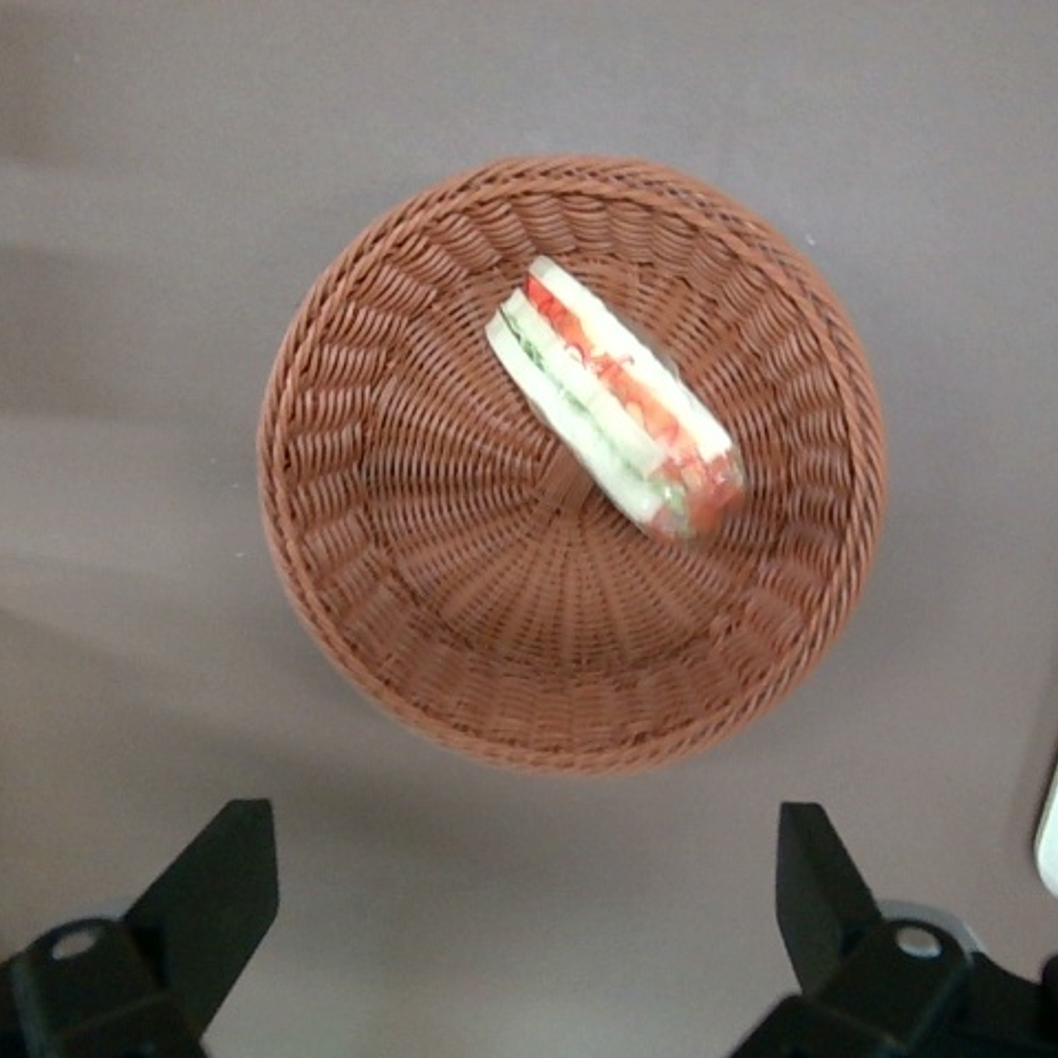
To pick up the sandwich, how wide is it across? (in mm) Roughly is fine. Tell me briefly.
To fit around the sandwich, the fingers should spread 50 mm.
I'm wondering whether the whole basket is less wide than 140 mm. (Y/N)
N
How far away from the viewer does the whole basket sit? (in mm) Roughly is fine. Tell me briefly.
The whole basket appears at a camera distance of 453 mm.
